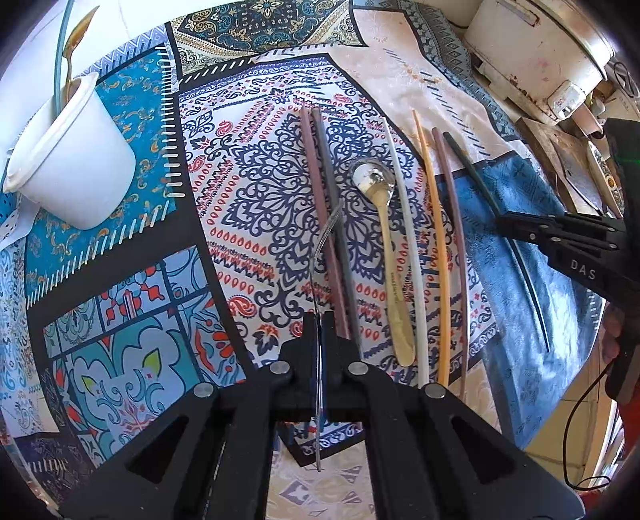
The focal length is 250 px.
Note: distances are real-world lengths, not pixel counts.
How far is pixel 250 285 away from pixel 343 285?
55 millimetres

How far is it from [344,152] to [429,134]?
0.092 m

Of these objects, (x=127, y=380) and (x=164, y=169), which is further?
(x=164, y=169)

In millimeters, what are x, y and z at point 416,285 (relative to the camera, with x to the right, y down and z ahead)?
(60, 17, 144)

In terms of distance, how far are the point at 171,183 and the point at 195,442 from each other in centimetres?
16.5

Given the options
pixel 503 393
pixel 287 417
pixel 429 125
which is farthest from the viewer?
pixel 429 125

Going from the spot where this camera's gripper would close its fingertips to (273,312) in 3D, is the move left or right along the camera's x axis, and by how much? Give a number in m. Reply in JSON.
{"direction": "left", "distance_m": 0.026}

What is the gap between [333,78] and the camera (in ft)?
0.656

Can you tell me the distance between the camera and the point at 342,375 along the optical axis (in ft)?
0.253

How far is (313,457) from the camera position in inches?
4.46

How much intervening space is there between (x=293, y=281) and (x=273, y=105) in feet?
0.492

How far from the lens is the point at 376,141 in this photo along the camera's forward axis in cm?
17.9

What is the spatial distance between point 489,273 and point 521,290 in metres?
0.046

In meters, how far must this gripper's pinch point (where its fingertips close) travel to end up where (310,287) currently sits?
0.022

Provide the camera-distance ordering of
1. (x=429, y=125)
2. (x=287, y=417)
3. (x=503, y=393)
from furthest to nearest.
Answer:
1. (x=429, y=125)
2. (x=503, y=393)
3. (x=287, y=417)

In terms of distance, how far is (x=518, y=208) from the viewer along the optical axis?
0.183 metres

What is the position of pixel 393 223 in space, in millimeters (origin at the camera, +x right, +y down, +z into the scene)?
(49, -23, 157)

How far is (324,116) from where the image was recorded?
181 mm

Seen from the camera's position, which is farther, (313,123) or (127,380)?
(313,123)

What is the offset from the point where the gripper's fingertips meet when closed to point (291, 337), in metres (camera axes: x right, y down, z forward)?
(-0.016, 0.010, 0.003)

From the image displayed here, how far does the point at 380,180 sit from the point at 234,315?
13.0 cm

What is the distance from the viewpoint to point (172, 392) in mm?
113

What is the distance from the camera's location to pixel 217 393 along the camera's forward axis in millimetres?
64

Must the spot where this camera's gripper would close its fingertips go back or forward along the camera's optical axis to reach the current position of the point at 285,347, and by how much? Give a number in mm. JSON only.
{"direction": "back", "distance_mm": 39}

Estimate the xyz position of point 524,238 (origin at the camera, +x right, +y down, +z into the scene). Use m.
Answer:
(0.163, -0.016, 0.146)

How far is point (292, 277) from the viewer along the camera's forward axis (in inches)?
5.62
